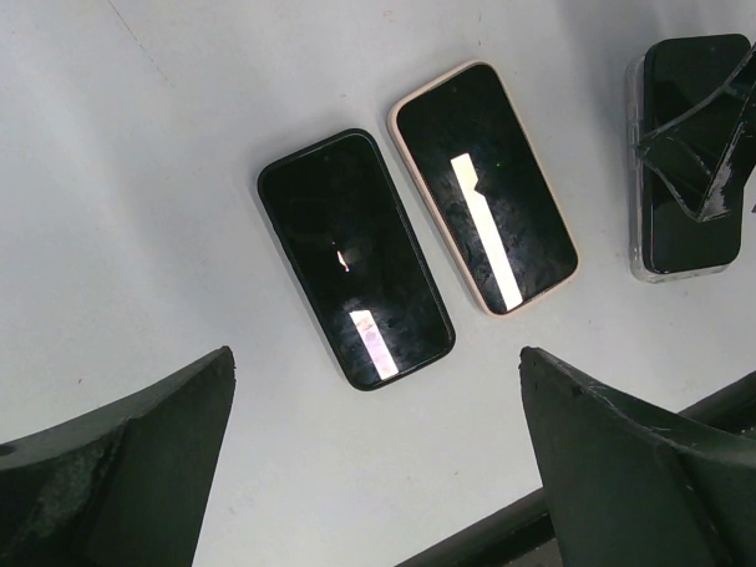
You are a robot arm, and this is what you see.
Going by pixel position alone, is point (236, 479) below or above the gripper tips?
below
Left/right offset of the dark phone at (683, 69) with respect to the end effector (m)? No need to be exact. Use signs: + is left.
-0.19
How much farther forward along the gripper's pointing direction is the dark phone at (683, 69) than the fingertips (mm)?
221
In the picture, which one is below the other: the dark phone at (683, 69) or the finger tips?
the finger tips
